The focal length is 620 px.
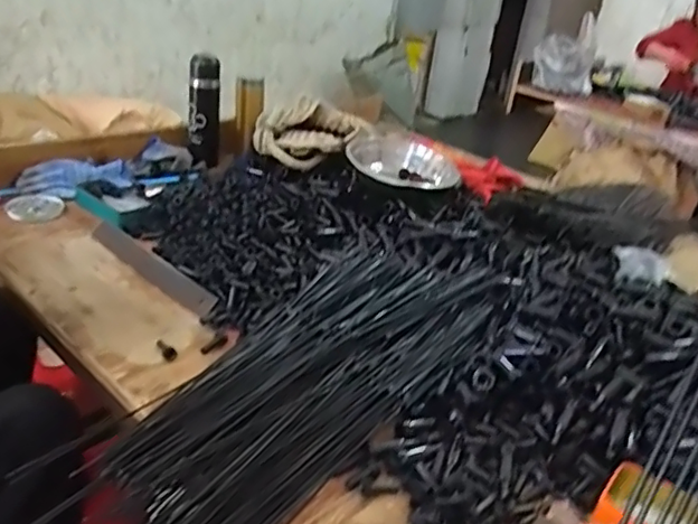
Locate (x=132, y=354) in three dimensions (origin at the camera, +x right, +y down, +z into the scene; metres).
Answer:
(-0.268, 0.114, 0.772)

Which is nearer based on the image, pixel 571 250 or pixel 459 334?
pixel 459 334

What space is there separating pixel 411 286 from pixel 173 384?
0.351 meters

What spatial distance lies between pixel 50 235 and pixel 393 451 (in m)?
0.692

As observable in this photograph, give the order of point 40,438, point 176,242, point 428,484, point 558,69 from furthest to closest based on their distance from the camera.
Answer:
point 558,69, point 176,242, point 40,438, point 428,484

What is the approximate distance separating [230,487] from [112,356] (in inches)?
10.74

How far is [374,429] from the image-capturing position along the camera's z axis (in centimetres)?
67.6

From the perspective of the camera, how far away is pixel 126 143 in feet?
4.045

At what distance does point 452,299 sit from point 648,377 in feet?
0.851

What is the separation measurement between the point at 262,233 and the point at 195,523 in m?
0.548

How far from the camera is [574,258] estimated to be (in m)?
0.983

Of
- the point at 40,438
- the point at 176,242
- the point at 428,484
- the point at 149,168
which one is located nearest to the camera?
the point at 428,484

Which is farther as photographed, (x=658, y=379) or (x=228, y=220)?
(x=228, y=220)

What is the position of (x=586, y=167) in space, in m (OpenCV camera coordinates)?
(0.909, -0.362, 2.388)

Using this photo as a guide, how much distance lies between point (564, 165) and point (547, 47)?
46.8 centimetres

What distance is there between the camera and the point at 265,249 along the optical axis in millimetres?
987

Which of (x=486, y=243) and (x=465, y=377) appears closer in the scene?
(x=465, y=377)

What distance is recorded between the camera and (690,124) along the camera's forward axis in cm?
219.4

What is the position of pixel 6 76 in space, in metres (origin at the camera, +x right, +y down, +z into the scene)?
(-1.289, -0.696, 2.346)

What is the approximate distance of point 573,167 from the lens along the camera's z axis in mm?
2459

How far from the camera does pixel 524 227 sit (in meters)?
1.112

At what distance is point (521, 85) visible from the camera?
8.096 feet

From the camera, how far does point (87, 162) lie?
1166 millimetres
